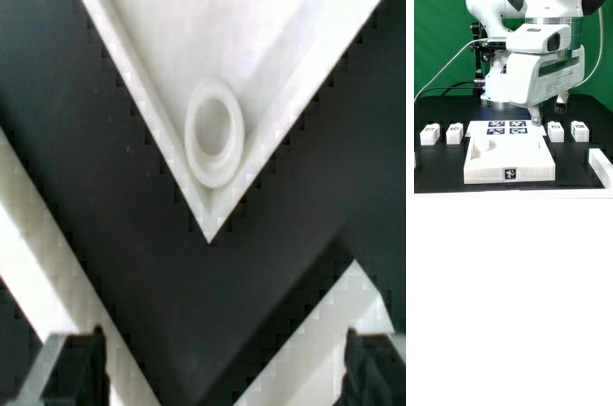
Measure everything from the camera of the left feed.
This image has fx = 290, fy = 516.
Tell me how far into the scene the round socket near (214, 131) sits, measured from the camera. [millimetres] Maybe 184 millimetres.
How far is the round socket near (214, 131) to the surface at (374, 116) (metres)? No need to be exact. Around 0.10 metres.
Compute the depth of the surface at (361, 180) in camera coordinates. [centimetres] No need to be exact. 19 centimetres from the camera.
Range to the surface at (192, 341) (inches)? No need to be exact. Estimated at 8 inches.
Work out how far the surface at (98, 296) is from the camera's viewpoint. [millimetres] Maybe 198 millimetres.
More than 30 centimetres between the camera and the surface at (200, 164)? No.
